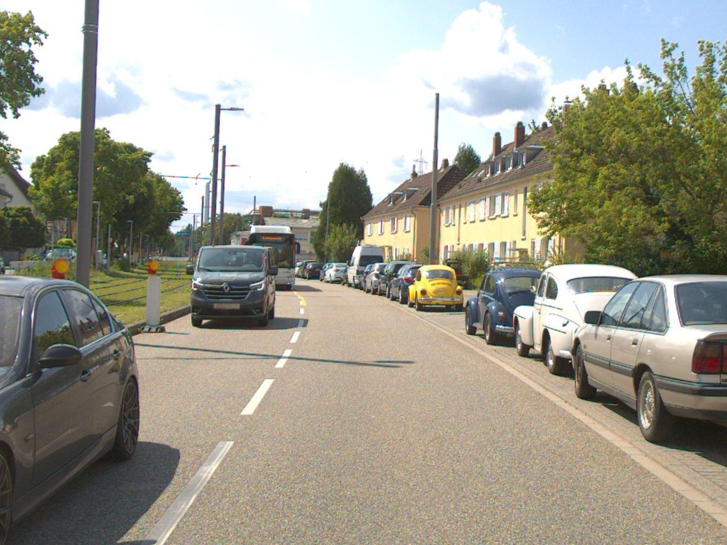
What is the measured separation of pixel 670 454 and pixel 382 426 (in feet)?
8.90

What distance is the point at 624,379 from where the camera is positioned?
8994mm

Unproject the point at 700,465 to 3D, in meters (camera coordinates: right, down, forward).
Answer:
(2.62, 1.43, 7.13)

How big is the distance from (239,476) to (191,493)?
1.73ft

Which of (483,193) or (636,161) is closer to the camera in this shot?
(636,161)

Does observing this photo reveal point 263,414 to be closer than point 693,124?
Yes

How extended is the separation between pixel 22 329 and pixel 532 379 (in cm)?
774

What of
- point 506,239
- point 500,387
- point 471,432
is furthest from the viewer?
point 506,239

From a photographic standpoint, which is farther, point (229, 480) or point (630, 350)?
point (630, 350)

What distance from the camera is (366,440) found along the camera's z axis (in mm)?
8204

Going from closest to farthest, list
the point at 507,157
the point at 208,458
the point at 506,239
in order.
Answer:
the point at 208,458 → the point at 506,239 → the point at 507,157

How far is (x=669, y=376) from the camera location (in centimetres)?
767

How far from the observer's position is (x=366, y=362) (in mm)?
14824

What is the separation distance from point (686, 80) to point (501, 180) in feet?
69.3

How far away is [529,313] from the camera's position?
15.3m

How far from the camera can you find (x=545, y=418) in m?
9.35

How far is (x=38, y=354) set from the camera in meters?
6.25

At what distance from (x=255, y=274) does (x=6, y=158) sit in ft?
71.3

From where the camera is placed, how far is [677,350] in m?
7.50

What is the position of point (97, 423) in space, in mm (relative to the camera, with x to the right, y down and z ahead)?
(-1751, 945, 6227)

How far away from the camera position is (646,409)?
8.30m

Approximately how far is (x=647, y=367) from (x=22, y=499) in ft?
18.6

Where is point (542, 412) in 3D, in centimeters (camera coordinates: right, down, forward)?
(189, 141, 980)
